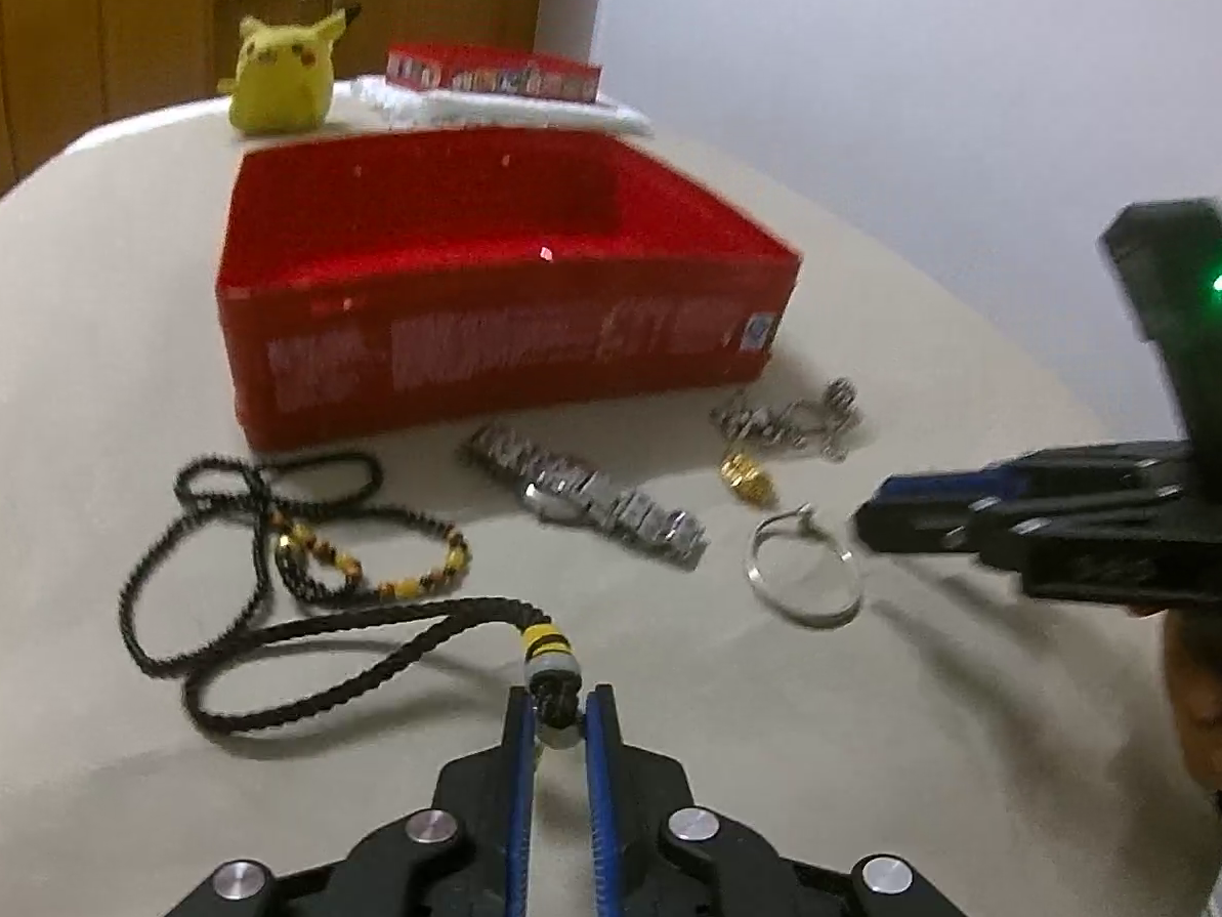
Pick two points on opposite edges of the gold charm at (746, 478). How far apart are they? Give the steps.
Actual size: about 2.6 cm
Opposite edges: (725, 457), (772, 504)
Size in the image = sqrt((772 - 725)^2 + (504 - 457)^2) = 66 px
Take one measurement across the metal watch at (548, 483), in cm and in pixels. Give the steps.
Actual size: about 9.3 cm
Opposite edges: (464, 444), (700, 553)
Size in the image = sqrt((700 - 464)^2 + (553 - 444)^2) = 260 px
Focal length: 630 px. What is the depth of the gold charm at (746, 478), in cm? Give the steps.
Distance = focal length * actual size / size in the image = 630 * 2.6 / 66 = 24.8 cm
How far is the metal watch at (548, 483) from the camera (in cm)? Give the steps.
Distance = focal length * actual size / size in the image = 630 * 9.3 / 260 = 22.5 cm
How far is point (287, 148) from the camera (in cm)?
30.5
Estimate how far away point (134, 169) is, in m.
0.488
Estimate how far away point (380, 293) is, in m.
0.192
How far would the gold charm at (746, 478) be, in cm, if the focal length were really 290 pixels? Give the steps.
Distance = focal length * actual size / size in the image = 290 * 2.6 / 66 = 11.4 cm
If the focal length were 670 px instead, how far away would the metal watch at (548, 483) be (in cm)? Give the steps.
Distance = focal length * actual size / size in the image = 670 * 9.3 / 260 = 24.0 cm
